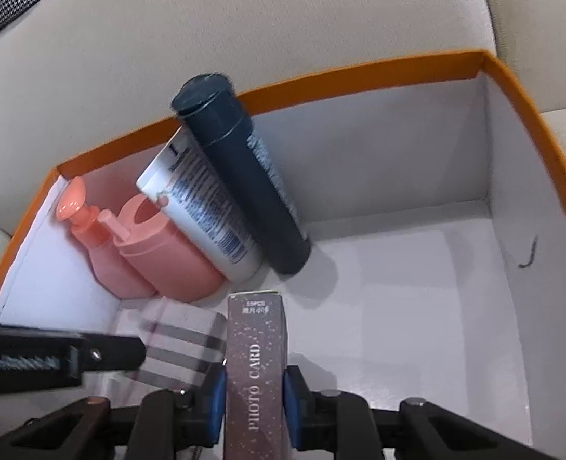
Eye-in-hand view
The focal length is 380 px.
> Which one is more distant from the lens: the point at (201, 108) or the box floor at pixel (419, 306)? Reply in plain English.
The farther one is the box floor at pixel (419, 306).
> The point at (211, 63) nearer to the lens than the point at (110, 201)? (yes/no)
No
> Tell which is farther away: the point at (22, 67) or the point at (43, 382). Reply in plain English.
The point at (22, 67), by depth.
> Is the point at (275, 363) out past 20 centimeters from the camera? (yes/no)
No
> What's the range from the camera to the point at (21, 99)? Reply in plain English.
39.3 centimeters, roughly.
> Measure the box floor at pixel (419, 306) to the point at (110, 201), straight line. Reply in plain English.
Approximately 21.7 centimeters.
